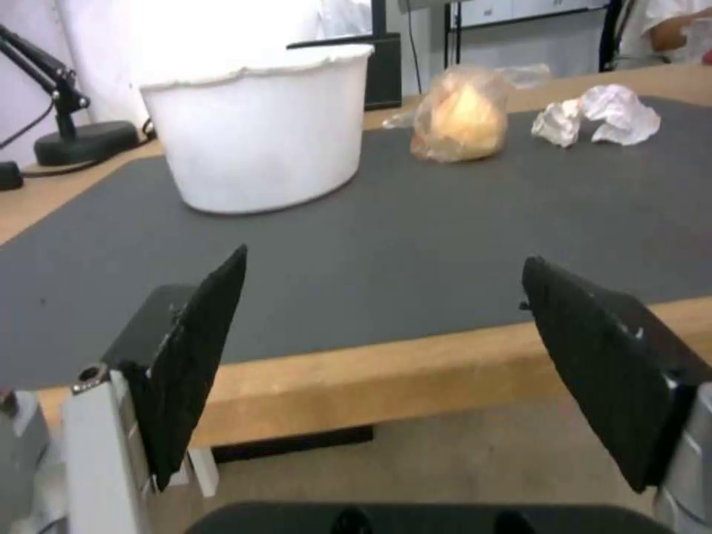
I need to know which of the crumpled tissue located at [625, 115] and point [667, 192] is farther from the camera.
the crumpled tissue located at [625, 115]
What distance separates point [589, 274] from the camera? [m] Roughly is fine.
About 0.22 m from the camera.
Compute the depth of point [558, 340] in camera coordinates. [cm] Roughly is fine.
I'd say 11 cm.
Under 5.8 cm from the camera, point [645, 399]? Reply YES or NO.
NO.
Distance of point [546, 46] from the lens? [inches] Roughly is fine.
Approximately 112 in.
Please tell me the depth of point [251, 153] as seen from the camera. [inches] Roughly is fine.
Roughly 12 in from the viewpoint.
